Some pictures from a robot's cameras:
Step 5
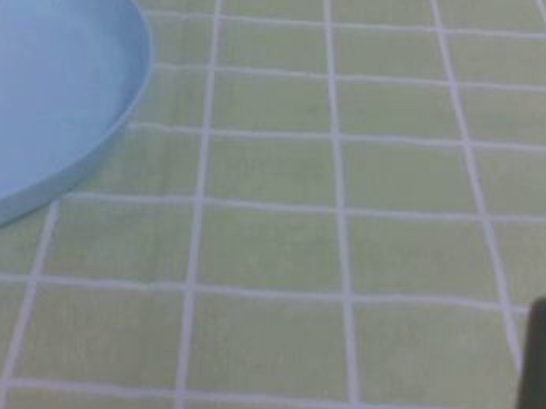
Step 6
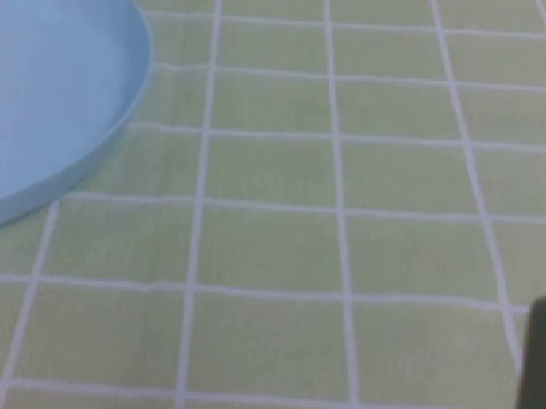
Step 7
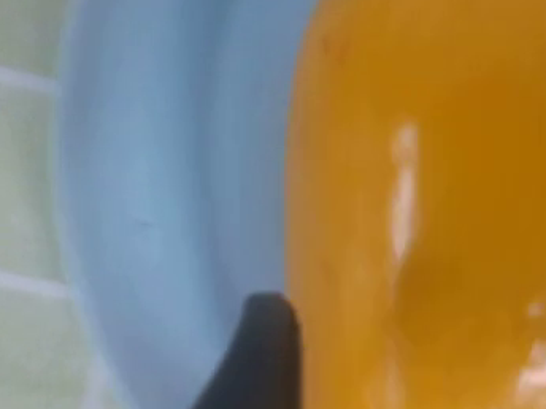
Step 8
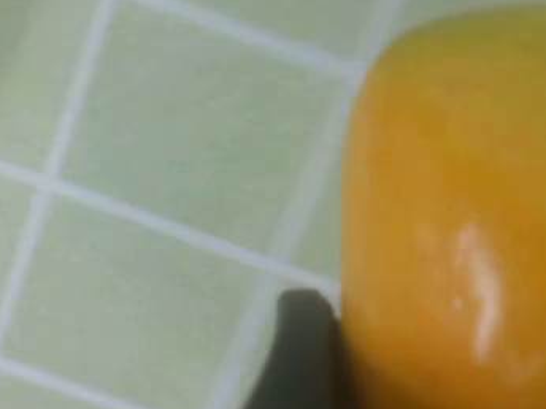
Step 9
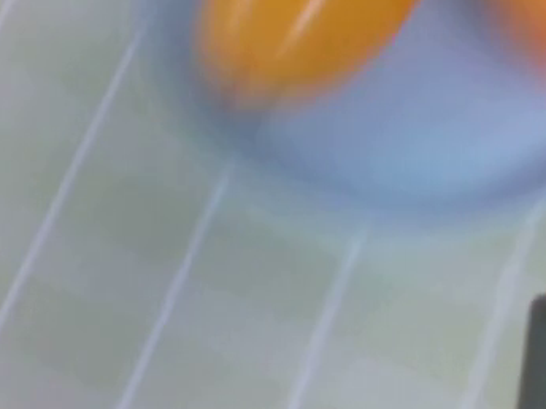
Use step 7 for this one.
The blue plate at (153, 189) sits 18.4 centimetres from the camera.
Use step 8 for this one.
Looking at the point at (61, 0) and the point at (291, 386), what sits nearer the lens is the point at (291, 386).
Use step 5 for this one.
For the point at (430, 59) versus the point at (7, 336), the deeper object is the point at (430, 59).
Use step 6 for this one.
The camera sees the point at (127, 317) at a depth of 29.8 centimetres.
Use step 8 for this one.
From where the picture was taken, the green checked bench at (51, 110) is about 19.5 centimetres away.
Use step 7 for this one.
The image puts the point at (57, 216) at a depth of 18.6 centimetres.
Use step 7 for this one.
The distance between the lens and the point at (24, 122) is 19.0 centimetres.
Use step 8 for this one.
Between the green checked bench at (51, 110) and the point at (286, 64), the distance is 4.9 centimetres.
